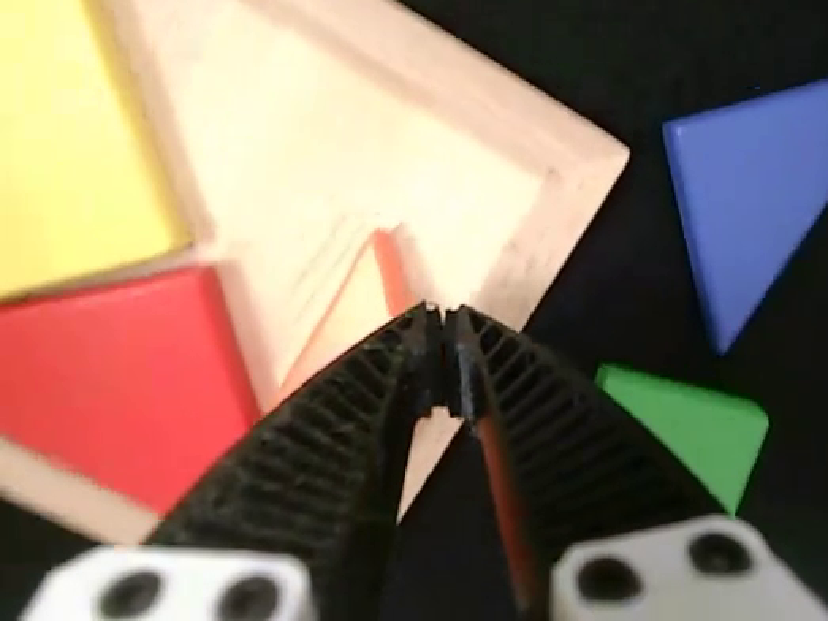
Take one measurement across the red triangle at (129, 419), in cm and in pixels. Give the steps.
Actual size ≈ 4.6 cm
Edge pixels: (104, 287), (147, 507)
Size in the image = √((147 − 104)² + (507 − 287)²) = 224 px
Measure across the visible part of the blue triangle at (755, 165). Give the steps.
Actual size ≈ 3.4 cm
Edge pixels: (685, 118), (822, 211)
Size in the image = √((822 − 685)² + (211 − 118)²) = 166 px
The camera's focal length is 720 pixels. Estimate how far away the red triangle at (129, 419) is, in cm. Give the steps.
Depth = focal length × actual size ÷ size in the image = 720 × 4.6 ÷ 224 = 14.8 cm
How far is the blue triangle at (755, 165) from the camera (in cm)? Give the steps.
Depth = focal length × actual size ÷ size in the image = 720 × 3.4 ÷ 166 = 14.7 cm
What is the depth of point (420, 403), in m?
0.114
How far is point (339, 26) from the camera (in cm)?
13.1
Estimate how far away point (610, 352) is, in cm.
15.1
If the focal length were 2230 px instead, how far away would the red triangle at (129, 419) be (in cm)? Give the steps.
Depth = focal length × actual size ÷ size in the image = 2230 × 4.6 ÷ 224 = 45.8 cm
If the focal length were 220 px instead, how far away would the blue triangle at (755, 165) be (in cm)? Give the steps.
Depth = focal length × actual size ÷ size in the image = 220 × 3.4 ÷ 166 = 4.5 cm
